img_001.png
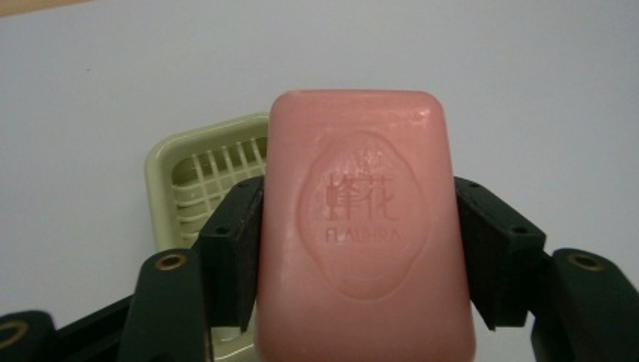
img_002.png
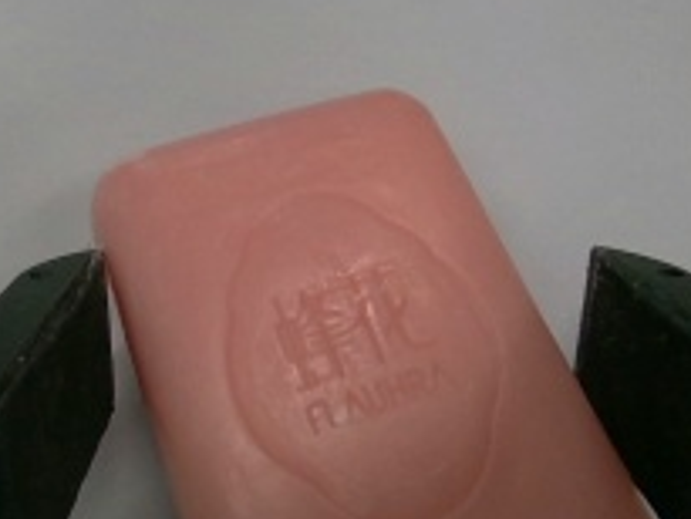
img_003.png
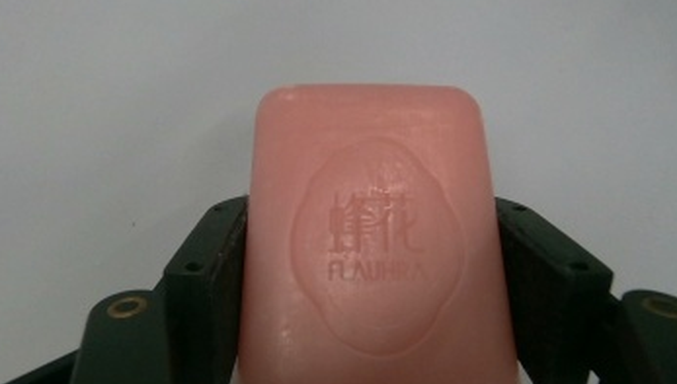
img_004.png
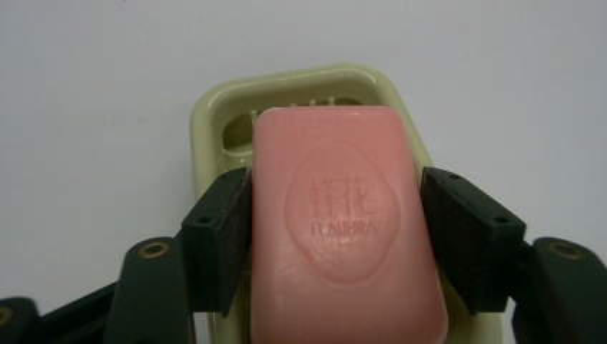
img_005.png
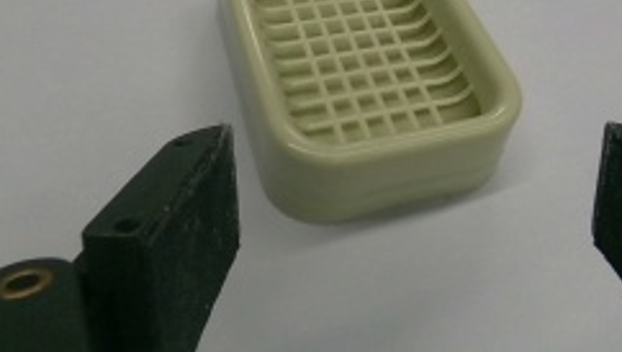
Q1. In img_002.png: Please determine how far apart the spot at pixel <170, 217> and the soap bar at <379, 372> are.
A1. Around 3.4cm

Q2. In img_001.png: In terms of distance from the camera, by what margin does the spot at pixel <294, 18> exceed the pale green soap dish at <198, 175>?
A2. Around 10.1cm

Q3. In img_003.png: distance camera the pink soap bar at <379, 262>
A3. Around 7.4cm

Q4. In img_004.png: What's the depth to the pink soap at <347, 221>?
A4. Around 7.5cm

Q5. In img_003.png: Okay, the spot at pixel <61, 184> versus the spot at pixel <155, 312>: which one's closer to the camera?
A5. The spot at pixel <155, 312>

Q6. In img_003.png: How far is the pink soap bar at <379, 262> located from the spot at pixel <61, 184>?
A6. Around 10.2cm

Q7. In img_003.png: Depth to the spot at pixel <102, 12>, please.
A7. Around 14.6cm

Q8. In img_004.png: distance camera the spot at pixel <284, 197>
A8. Around 7.8cm

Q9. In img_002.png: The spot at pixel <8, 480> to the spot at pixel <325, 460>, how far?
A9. Around 3.5cm

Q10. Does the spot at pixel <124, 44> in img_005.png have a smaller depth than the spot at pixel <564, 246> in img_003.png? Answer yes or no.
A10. No

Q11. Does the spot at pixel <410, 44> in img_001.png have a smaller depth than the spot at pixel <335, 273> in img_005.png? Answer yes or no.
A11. No

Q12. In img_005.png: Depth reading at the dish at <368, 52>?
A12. Around 20.3cm

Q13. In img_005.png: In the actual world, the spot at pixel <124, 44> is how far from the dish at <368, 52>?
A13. Around 9.6cm

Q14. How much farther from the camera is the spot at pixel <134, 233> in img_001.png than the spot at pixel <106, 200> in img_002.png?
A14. 8.8cm

